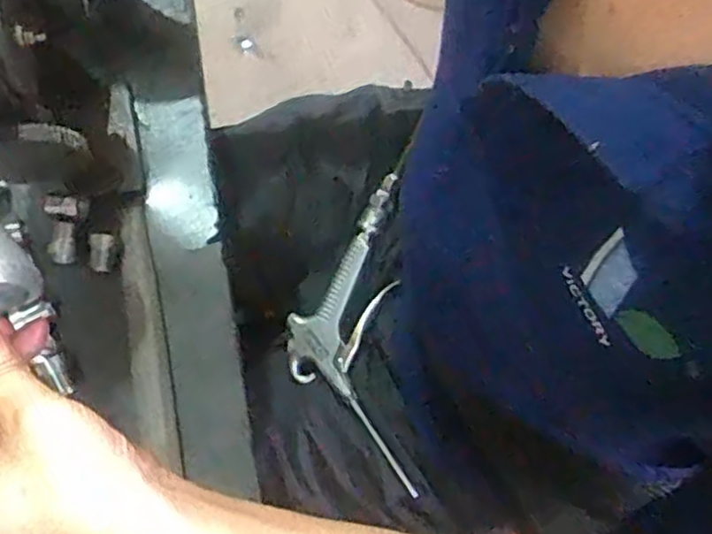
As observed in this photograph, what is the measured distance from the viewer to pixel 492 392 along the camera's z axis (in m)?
0.50

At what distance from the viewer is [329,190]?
0.57m

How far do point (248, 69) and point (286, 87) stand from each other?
0.07 metres

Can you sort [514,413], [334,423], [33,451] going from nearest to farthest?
1. [33,451]
2. [514,413]
3. [334,423]

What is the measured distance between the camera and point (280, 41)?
3.954ft

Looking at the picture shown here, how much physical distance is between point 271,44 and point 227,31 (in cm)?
7.6

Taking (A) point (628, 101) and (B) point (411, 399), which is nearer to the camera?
(A) point (628, 101)

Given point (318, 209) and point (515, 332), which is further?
point (318, 209)

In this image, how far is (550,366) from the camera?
47.9cm

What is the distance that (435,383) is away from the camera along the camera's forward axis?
52.4 centimetres

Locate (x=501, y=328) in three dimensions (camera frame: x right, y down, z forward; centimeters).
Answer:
(10.5, 4.5, 51.0)

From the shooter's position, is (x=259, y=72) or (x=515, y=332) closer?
(x=515, y=332)

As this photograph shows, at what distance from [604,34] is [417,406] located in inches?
13.86

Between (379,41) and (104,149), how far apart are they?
0.84 m

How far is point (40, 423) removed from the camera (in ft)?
0.86

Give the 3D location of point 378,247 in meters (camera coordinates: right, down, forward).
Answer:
(0.018, -0.016, 0.563)

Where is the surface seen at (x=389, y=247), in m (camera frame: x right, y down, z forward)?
(0.027, -0.015, 0.561)

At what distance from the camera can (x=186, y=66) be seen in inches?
20.43

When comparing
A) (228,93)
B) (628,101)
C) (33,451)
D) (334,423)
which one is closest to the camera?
(628,101)

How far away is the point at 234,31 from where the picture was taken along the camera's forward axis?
117.9cm

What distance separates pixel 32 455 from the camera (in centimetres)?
25.8

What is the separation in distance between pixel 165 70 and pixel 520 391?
1.132 ft

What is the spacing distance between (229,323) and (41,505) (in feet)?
0.73
